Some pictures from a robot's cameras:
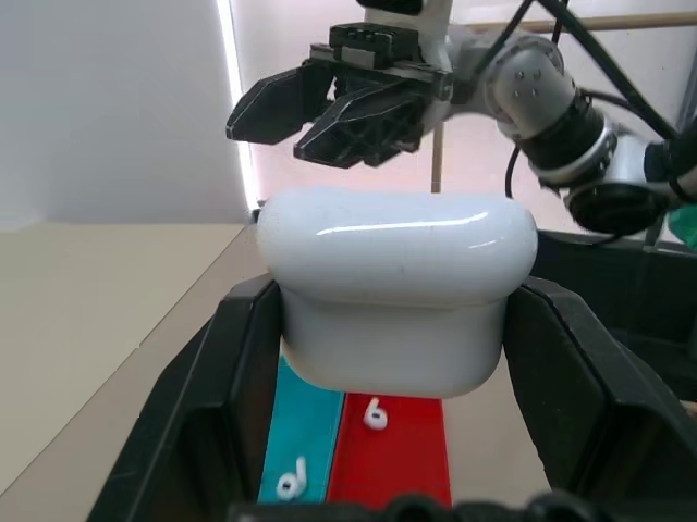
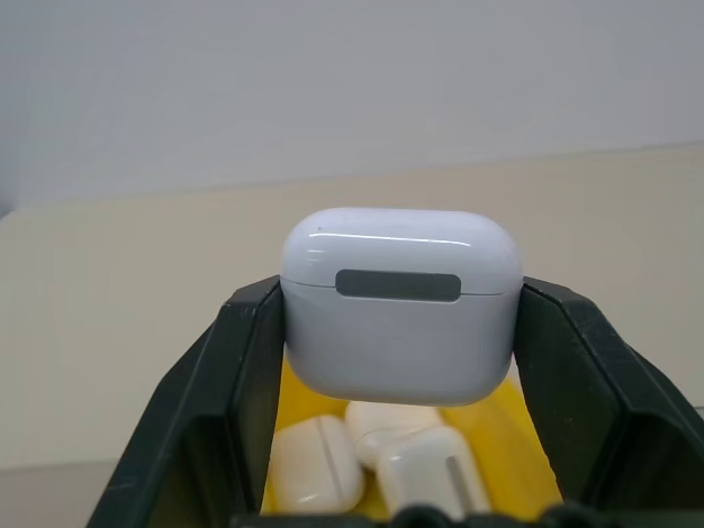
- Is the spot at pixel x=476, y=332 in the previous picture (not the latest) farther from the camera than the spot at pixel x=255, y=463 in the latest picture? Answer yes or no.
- Yes.
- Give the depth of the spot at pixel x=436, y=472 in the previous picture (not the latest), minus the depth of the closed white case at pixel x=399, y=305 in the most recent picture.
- 19.6cm.
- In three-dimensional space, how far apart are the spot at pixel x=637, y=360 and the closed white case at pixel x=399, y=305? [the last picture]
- 4.0cm.
